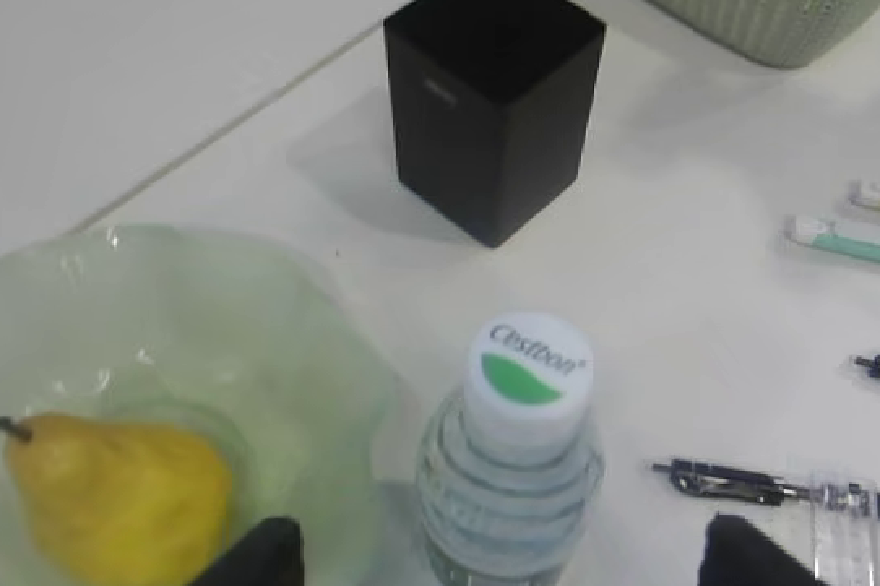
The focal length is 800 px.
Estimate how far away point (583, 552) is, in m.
0.345
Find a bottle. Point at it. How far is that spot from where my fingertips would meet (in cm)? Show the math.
Where the fingertips would meet: at (500, 574), depth: about 12.0 cm
Bottle: at (509, 461), depth: about 21.1 cm
Ahead = object depth - fingertip depth = 21.1 - 12.0 = 9.1 cm
Right of the fingertips: about 0.4 cm
Down from the fingertips: about -0.6 cm
Total distance = sqrt(ahead^2 + right^2 + down^2) = sqrt(9.1^2 + 0.4^2 + (-0.6)^2) = 9.1 cm
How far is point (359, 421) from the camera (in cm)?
33.2
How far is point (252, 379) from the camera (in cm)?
37.1
